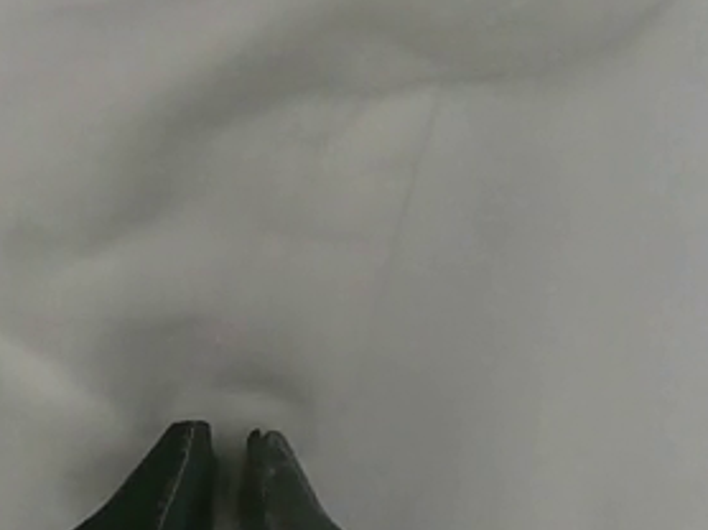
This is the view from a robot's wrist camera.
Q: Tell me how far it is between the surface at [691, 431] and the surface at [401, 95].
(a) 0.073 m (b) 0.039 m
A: a
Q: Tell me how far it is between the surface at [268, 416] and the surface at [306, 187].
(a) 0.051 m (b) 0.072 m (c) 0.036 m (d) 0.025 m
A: c
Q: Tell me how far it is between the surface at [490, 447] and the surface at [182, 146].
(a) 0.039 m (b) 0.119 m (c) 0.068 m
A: c
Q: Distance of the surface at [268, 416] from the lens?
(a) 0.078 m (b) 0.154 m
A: b
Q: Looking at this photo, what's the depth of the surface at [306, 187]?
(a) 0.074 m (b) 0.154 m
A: b
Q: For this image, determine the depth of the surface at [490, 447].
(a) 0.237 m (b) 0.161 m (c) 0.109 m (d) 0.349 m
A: b
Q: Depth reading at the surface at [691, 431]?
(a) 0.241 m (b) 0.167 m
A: b
